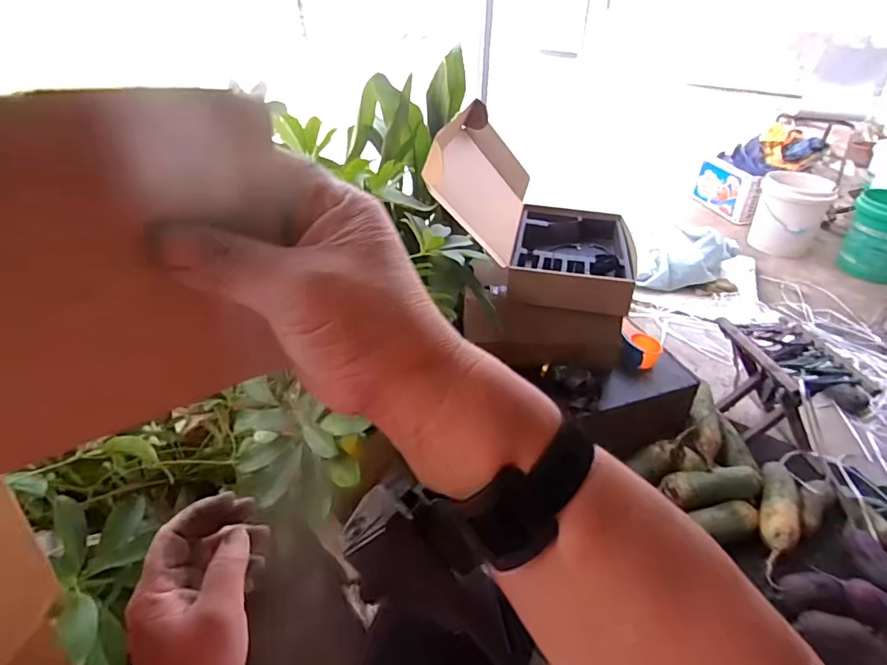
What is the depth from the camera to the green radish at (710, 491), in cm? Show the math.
Edge pixels: (661, 491), (762, 479)
Physical span across the line of sight ~ 22.3 cm
Span in pixels = sqrt((762 - 661)**2 + (491 - 479)**2) = 102 px
Focal length ~ 490 px
Depth = focal length * physical span / span in pixels = 490 * 22.3 / 102 = 107.1 cm
